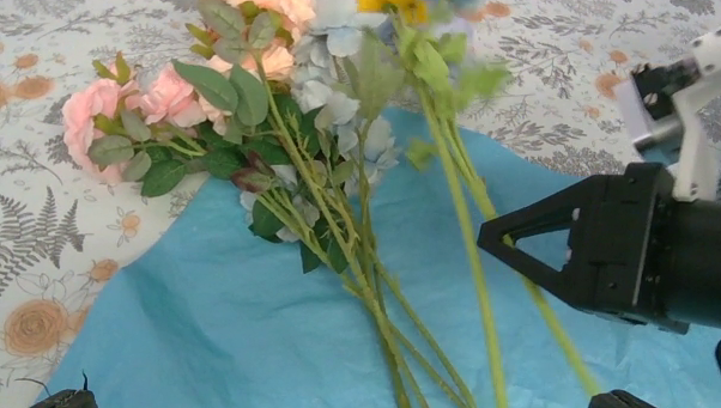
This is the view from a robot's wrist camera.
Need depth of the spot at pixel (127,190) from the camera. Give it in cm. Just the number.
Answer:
40.6
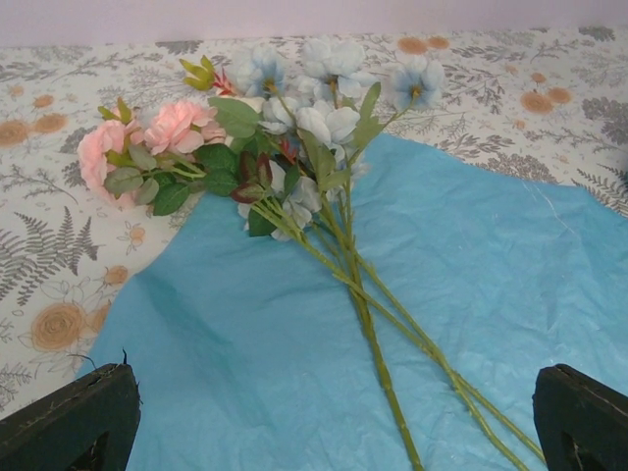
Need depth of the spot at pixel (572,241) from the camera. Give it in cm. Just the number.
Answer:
39.9
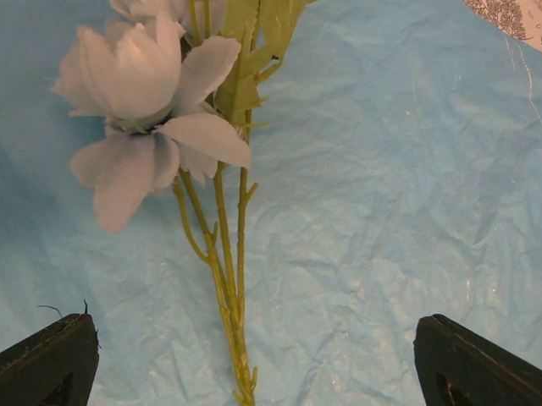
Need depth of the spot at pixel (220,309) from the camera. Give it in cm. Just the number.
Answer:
19.5
